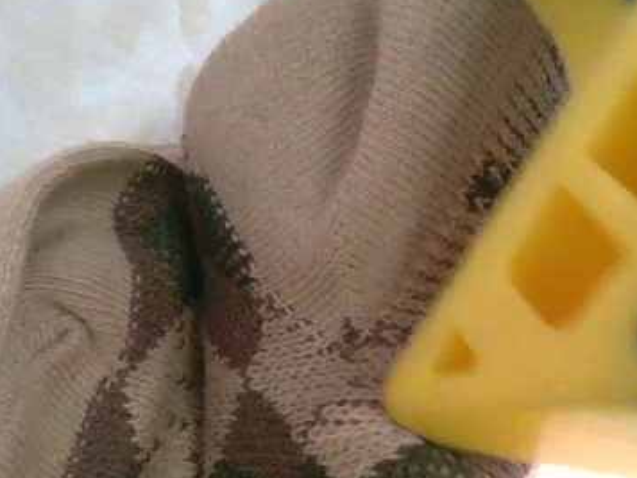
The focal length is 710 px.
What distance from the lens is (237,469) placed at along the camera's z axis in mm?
89

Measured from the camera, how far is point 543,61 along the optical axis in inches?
3.02

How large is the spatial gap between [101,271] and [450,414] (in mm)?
50

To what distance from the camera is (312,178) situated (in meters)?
0.085

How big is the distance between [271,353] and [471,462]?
0.028 metres

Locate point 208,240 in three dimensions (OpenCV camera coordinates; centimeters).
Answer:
(-1.5, 0.0, 9.7)

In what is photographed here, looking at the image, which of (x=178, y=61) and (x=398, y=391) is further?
(x=178, y=61)

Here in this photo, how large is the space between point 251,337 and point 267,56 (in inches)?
1.39

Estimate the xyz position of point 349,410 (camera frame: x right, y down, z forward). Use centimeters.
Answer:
(0.4, 2.0, 7.9)

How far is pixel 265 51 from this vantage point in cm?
9.1

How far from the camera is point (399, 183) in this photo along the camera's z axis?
0.078 m

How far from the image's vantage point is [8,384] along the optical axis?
84 millimetres

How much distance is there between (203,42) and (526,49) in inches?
3.35

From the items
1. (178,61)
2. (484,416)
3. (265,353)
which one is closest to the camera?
(484,416)

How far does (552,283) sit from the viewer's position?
57 mm

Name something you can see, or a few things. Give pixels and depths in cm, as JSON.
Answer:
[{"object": "argyle sock", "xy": [272, 401], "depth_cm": 8.6}]

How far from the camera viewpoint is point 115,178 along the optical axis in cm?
9.8
